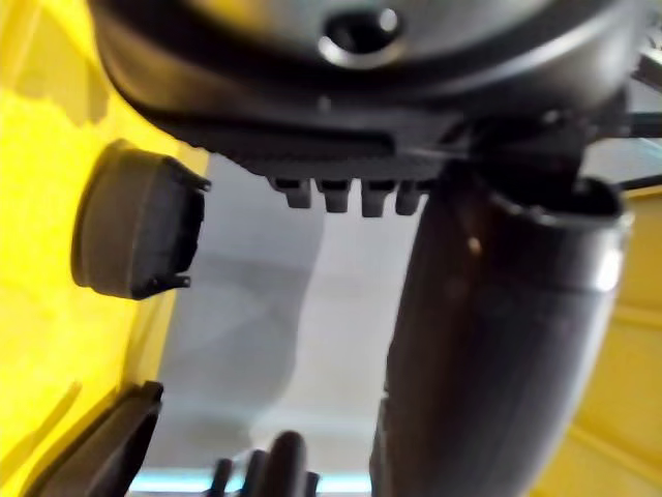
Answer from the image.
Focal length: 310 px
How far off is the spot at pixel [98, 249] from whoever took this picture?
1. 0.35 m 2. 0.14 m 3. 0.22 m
3. 0.22 m

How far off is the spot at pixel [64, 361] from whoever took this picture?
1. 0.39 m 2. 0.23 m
2. 0.23 m

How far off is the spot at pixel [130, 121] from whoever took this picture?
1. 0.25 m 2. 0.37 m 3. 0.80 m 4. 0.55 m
1. 0.25 m

